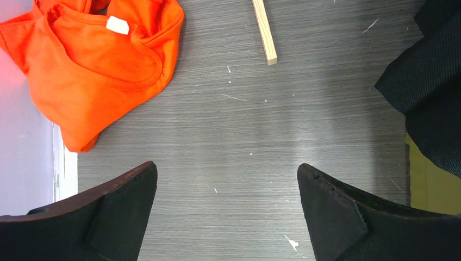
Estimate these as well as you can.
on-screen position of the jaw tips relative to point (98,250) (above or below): above
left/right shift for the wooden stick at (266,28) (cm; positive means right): +4.9
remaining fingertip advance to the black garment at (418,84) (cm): 3.2
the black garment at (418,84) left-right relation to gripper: right
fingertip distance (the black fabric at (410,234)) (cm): 10.3
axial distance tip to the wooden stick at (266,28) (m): 0.209
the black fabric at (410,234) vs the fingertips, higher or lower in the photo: lower
